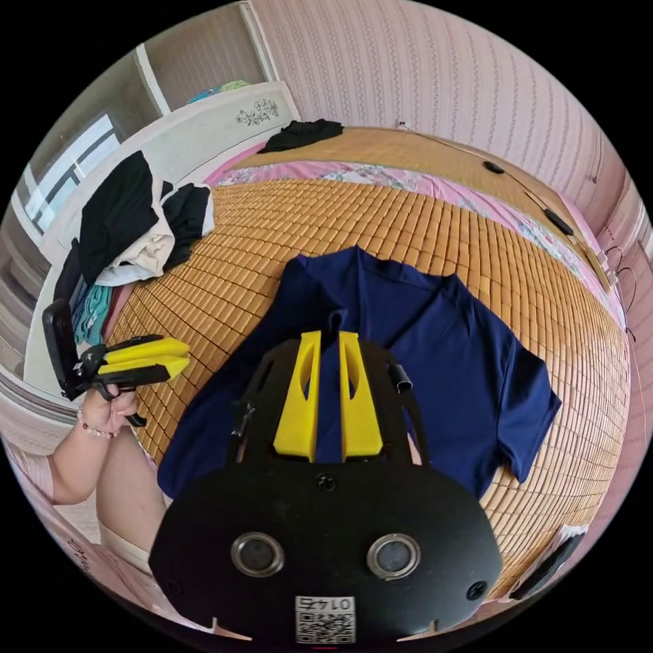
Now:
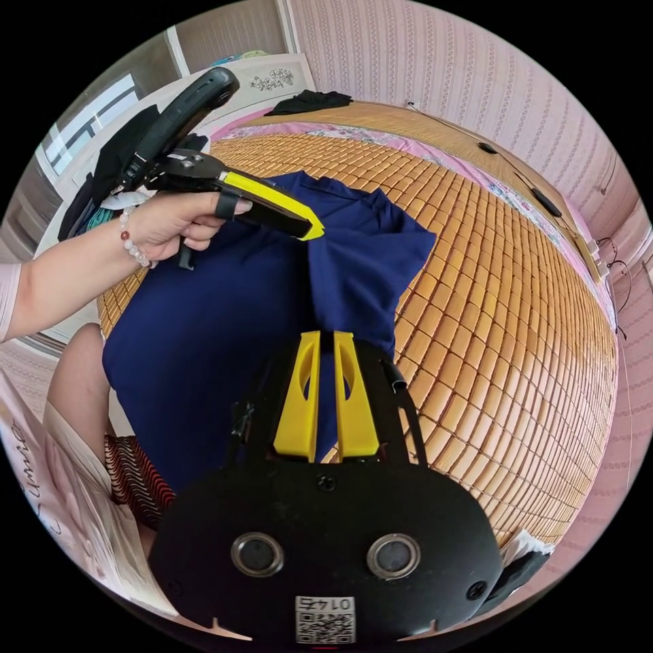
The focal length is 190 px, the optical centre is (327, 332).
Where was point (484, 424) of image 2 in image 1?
[544, 474]
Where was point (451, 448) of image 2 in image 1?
[526, 498]
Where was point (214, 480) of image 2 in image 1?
on the gripper
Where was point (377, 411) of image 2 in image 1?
on the gripper
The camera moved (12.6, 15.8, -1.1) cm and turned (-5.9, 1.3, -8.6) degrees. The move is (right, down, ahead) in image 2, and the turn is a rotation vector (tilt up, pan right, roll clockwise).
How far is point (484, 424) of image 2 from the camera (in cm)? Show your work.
In image 1: (544, 474)
Lens distortion: too large to triangulate
Depth by eye: about 16.1 cm
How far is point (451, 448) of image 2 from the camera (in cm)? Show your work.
In image 1: (526, 498)
Lens distortion: too large to triangulate
Depth by eye: about 15.8 cm
